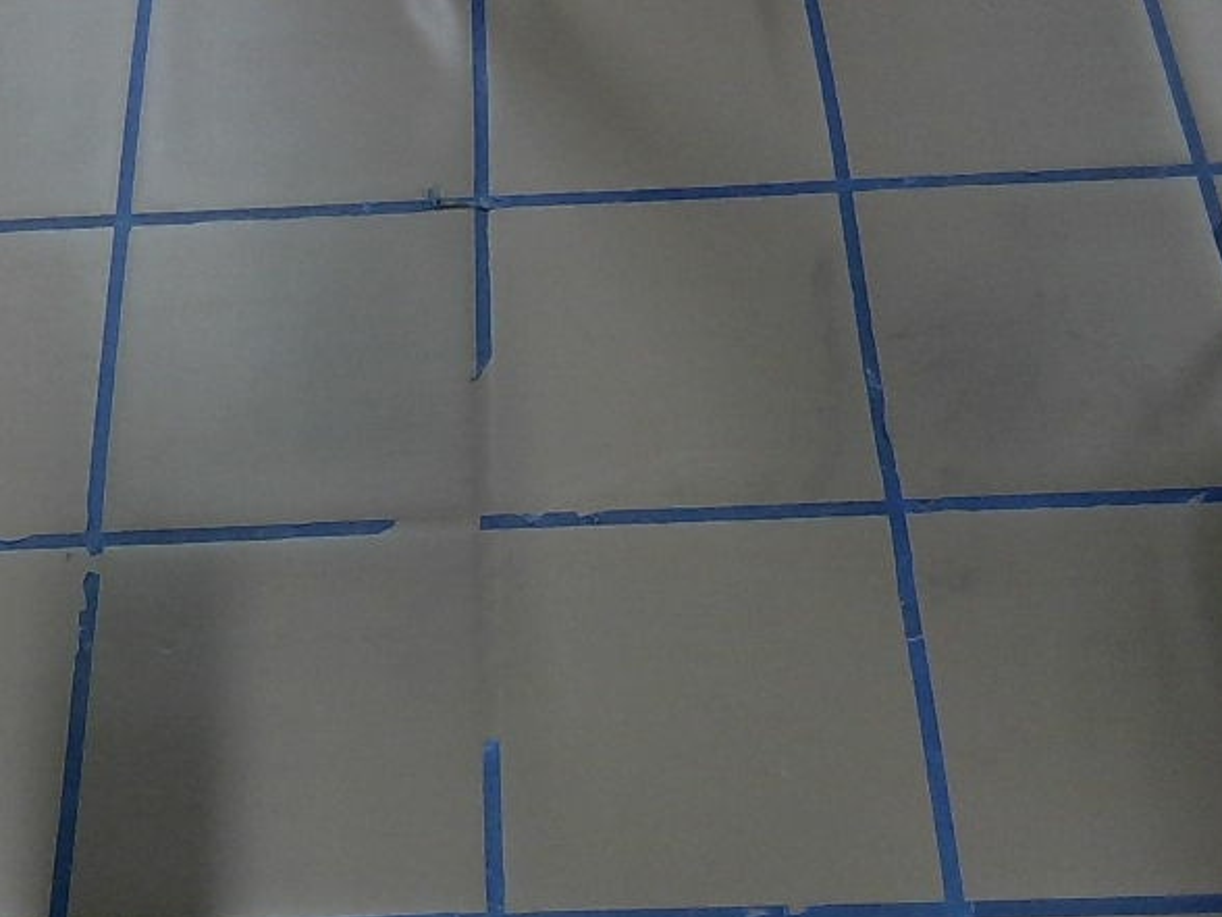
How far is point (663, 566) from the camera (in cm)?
86.6
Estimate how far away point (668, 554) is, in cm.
86.7
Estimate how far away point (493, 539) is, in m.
0.876
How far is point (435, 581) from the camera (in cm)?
87.0
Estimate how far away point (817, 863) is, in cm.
79.2
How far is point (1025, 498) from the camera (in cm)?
86.9
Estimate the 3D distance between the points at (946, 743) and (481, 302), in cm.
39.8
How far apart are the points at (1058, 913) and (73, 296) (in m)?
0.708
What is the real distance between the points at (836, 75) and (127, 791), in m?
0.673
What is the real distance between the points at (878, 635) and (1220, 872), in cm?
21.5
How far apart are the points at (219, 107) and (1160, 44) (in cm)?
65.5
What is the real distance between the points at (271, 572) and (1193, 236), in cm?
63.2
